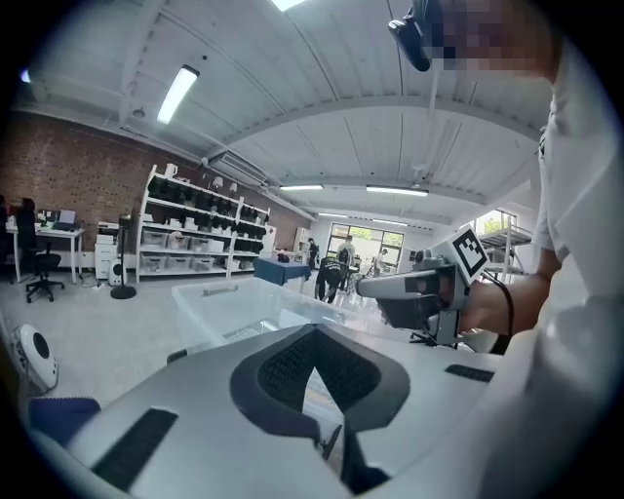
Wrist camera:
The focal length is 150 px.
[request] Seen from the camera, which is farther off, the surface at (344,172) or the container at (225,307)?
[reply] The surface at (344,172).
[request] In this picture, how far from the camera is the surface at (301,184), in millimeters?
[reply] 3367 mm.
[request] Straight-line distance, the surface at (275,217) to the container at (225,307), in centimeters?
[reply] 491.6 cm.
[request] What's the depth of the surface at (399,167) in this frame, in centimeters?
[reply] 227.8 cm.
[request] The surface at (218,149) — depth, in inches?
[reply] 94.2 in.
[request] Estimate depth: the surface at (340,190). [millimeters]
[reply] 3958 mm.
